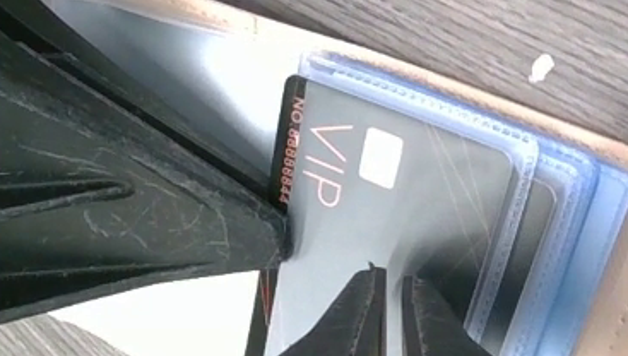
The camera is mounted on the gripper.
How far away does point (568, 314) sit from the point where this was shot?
13.6 cm.
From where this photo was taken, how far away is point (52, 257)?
16.3 cm.
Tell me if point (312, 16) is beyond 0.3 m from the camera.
No.
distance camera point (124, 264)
16.5 cm.
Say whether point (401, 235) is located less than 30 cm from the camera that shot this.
Yes.
